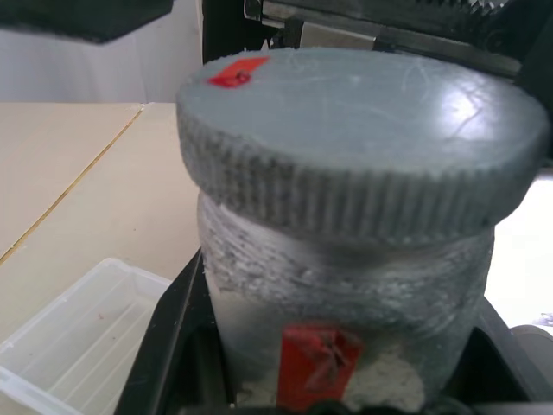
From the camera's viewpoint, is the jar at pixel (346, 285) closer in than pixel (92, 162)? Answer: yes
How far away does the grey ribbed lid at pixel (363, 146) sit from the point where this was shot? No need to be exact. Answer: 50 mm
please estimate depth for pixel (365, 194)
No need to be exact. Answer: 48 mm
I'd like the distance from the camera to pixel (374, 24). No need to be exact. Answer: 73 mm
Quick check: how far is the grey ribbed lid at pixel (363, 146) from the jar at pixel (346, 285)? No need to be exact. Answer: 23 mm
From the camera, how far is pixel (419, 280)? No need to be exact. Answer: 58 mm
